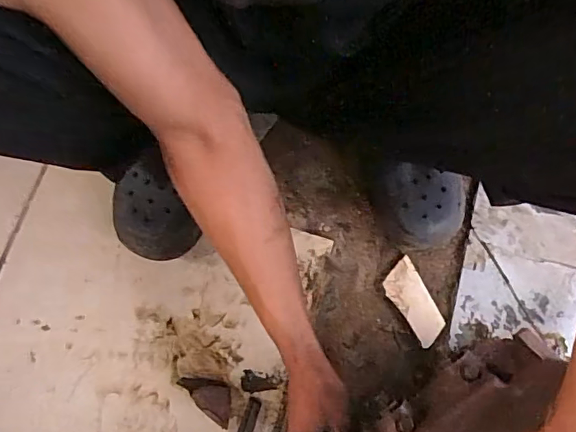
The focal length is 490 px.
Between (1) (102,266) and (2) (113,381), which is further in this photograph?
(1) (102,266)

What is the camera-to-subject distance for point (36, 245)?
646 mm

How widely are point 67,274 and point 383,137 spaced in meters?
0.451

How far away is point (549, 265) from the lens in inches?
24.54

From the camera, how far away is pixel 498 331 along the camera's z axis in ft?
1.952

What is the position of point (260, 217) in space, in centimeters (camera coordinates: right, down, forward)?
(-2.4, 0.3, 43.8)

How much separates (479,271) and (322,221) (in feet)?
0.695

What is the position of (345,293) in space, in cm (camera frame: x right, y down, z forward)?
(7.5, 10.3, 62.0)

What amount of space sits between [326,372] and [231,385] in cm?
16.2

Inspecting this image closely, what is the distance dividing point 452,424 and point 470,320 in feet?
0.676

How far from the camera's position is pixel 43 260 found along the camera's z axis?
2.092 feet

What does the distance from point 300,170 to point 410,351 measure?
11.06 inches

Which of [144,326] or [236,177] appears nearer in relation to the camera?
[236,177]

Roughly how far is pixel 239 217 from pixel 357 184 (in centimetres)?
28.4

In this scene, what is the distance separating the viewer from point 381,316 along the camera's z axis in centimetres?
61.4

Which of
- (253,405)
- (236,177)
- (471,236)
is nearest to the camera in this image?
(236,177)

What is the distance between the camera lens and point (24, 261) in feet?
2.092

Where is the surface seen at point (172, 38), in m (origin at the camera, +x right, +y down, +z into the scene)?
(-0.077, -0.117, 0.351)

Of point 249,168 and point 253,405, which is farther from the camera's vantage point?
point 253,405

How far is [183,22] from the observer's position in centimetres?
37.2

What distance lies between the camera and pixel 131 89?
35.7cm

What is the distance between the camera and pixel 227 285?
62.5 cm

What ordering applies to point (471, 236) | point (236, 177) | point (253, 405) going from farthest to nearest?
1. point (471, 236)
2. point (253, 405)
3. point (236, 177)
